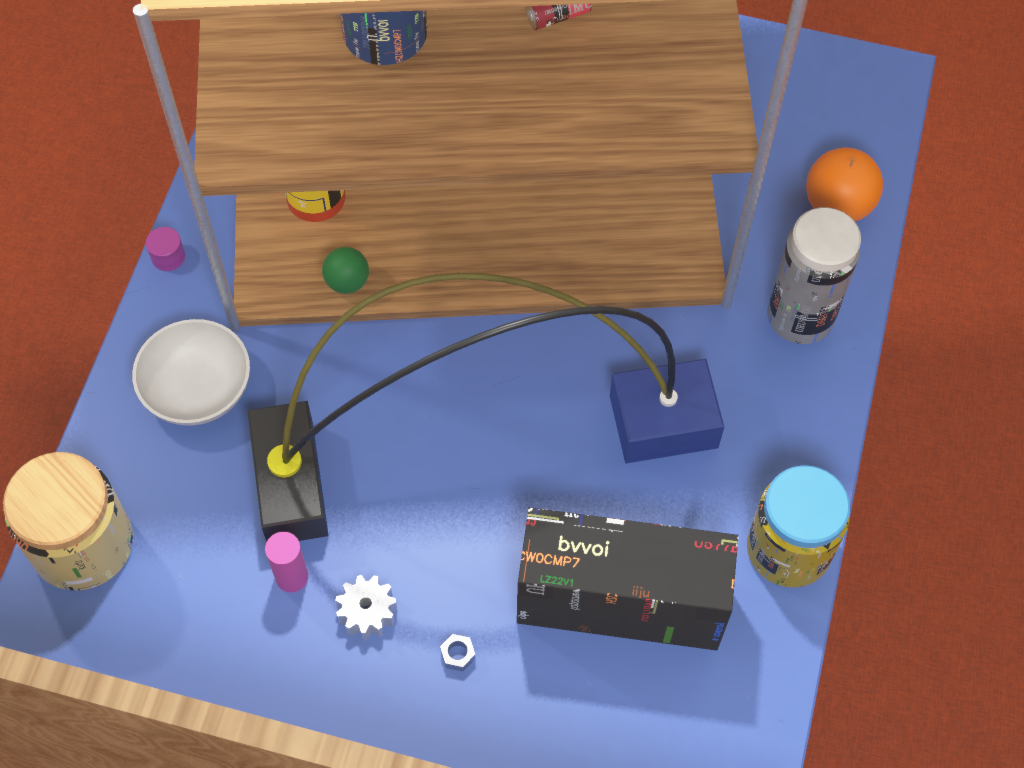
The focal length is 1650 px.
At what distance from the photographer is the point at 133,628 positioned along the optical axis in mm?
1384

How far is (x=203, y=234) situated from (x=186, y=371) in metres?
0.172

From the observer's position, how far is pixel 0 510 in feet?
7.556

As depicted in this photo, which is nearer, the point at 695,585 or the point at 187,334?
the point at 695,585

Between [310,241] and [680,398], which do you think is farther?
[310,241]

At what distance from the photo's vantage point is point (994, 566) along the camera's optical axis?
2.273 meters

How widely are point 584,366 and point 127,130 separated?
1.343 m

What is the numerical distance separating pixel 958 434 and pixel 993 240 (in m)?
0.340

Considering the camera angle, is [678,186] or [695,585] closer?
[695,585]

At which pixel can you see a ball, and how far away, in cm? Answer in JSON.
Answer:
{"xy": [345, 270], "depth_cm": 148.2}

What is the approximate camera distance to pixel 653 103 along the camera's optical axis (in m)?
1.351

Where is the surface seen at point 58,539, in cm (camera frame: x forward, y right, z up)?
(130.9, -36.0, -12.3)

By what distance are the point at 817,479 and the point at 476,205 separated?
1.433 feet

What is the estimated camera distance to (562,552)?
51.52 inches

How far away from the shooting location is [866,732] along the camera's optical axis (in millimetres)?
2167

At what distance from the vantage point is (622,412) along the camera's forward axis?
4.675 feet

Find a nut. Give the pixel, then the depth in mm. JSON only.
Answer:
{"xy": [457, 642], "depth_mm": 1370}

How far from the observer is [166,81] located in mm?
1184

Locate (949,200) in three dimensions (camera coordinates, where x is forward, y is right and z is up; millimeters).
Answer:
(2545, 676, 283)
